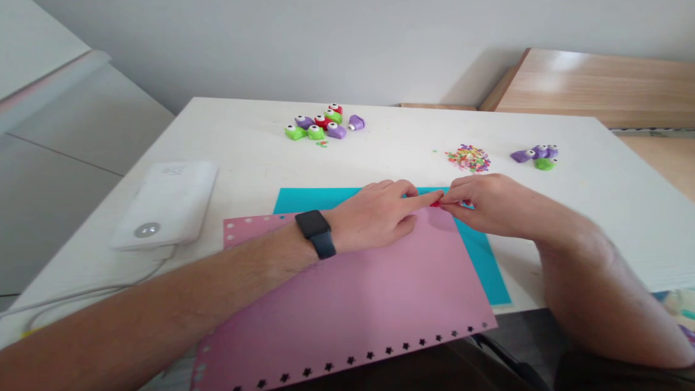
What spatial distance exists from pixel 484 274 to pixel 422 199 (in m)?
0.15

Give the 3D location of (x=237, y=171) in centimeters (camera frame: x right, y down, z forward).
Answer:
(-16.2, -5.0, 34.2)

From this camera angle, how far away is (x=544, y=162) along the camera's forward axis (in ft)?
0.95

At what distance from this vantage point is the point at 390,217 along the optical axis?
209mm

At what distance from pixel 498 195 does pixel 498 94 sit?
0.87 metres

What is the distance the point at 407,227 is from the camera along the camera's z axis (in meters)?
0.24

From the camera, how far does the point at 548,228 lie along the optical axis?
139 millimetres

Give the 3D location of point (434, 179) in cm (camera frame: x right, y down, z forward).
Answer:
(14.9, -3.6, 30.9)

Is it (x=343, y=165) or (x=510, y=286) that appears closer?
(x=510, y=286)

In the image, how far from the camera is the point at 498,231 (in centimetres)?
16.7

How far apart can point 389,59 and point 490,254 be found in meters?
1.02

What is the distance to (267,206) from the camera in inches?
12.18

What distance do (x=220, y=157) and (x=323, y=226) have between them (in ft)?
0.87

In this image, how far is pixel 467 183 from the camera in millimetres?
196

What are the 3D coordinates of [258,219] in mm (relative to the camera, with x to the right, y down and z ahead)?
(-109, 39, 289)

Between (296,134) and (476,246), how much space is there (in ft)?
1.24

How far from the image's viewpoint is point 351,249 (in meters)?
0.21

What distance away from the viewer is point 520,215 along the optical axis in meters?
0.15

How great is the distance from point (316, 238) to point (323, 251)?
0.063 feet
